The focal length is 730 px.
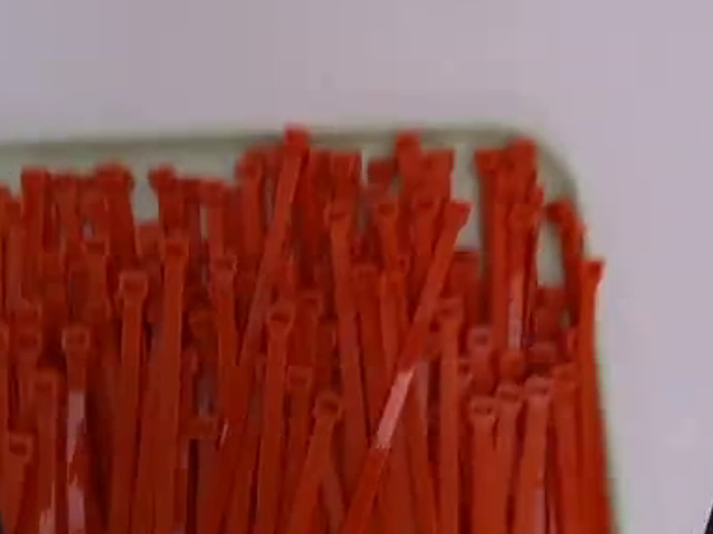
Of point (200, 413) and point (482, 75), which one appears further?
point (482, 75)

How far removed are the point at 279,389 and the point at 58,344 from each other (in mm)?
75

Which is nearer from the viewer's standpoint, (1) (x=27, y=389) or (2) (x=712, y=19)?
(1) (x=27, y=389)

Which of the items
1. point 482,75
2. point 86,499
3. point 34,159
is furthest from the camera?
point 482,75

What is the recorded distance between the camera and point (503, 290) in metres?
0.26

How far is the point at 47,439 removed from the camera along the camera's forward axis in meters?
0.23

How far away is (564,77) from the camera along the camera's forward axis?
0.950ft

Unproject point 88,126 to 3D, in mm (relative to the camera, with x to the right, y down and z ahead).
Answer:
(-101, -53, 272)

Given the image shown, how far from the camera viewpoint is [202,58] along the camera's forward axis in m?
0.28

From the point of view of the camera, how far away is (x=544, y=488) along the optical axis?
247mm

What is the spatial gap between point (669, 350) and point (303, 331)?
0.449 ft

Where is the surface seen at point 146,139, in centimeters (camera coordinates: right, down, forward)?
(-7.5, -4.6, 26.0)

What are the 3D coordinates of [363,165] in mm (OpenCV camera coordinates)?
(2, -38, 270)

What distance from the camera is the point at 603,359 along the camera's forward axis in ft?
0.88

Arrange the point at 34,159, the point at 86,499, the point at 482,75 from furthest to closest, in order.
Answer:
1. the point at 482,75
2. the point at 34,159
3. the point at 86,499

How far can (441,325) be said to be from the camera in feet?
0.81

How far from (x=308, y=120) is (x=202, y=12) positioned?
62 mm

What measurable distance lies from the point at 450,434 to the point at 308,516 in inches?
2.06

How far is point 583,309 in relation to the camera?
0.832 ft

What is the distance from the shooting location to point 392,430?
9.33 inches

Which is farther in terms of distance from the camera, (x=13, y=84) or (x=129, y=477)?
(x=13, y=84)

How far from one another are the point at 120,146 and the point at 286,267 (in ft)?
0.26

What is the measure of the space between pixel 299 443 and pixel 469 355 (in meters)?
0.06
